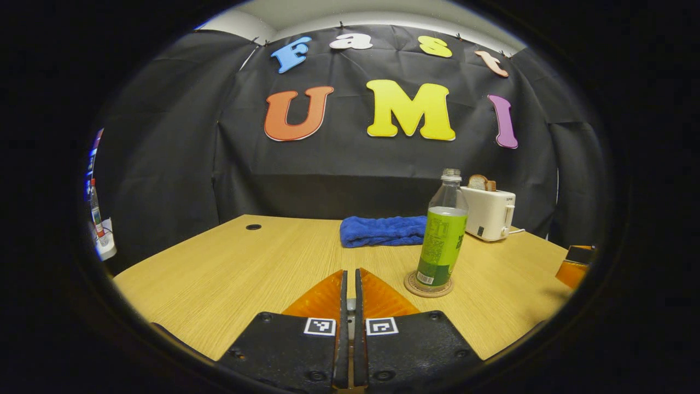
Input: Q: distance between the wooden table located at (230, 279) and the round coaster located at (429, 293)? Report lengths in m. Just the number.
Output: 0.331
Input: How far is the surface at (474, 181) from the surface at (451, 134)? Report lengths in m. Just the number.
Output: 0.227
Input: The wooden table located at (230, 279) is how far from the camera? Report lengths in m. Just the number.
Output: 0.223
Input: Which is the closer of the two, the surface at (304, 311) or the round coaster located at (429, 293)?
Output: surface at (304, 311)
